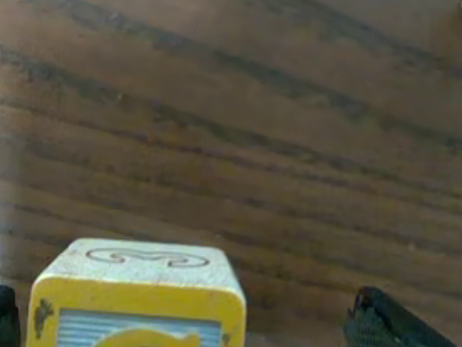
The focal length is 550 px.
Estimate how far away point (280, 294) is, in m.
0.105
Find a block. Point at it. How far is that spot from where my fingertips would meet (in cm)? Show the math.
Where the fingertips would meet: pixel (174, 319), depth: about 9.5 cm
Block: pixel (136, 317), depth: about 7.3 cm
Ahead = object depth - fingertip depth = 7.3 - 9.5 = -2.2 cm
Right of the fingertips: about -0.5 cm
Down from the fingertips: about -0.8 cm
Total distance = sqrt(ahead^2 + right^2 + down^2) = sqrt((-2.2)^2 + (-0.5)^2 + (-0.8)^2) = 2.4 cm
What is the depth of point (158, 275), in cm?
7.9
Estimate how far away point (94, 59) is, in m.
0.106
